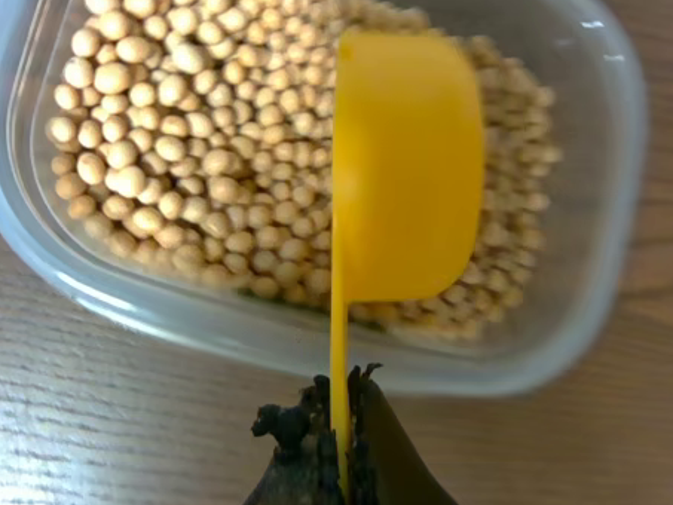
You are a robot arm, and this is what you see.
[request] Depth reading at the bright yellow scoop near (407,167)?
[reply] The camera is 9.7cm from the bright yellow scoop near (407,167).
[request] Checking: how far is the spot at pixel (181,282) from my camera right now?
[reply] Around 11.3cm.
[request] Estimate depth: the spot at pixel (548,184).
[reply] About 15.3cm from the camera.
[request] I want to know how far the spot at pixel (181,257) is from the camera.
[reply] Depth: 11.6cm.
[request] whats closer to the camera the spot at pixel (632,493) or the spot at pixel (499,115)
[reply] Should be the spot at pixel (499,115).
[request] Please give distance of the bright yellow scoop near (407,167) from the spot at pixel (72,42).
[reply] 8.0cm or so.
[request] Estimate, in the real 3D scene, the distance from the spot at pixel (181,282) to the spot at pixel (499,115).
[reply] Estimated: 10.6cm.
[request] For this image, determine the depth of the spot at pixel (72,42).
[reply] Around 10.7cm.
